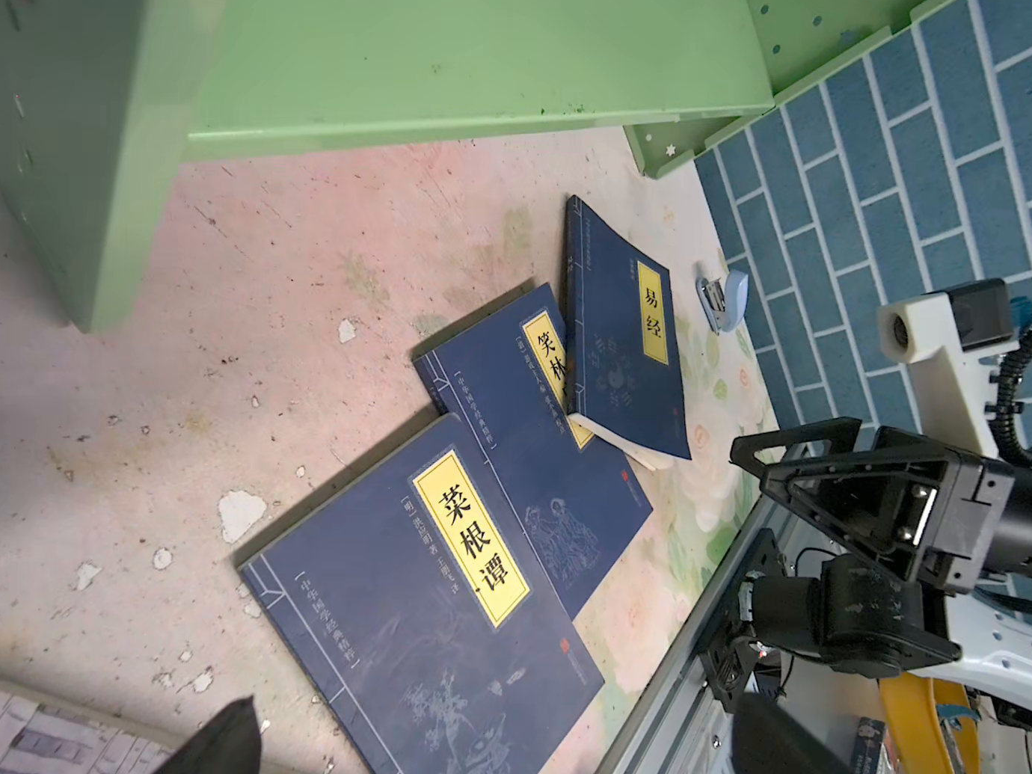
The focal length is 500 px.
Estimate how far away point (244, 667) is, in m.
0.21
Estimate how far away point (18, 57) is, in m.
0.11
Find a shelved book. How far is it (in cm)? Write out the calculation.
Position in the image: (405, 592)
Opposite edges: (345, 487), (535, 773)
Span in the image = √((535 - 345)² + (773 - 487)²) = 343 px
Actual span ≈ 18.4 cm
Depth = focal length × actual span / span in the image = 500 × 18.4 / 343 = 26.8 cm
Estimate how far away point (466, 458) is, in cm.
28.6
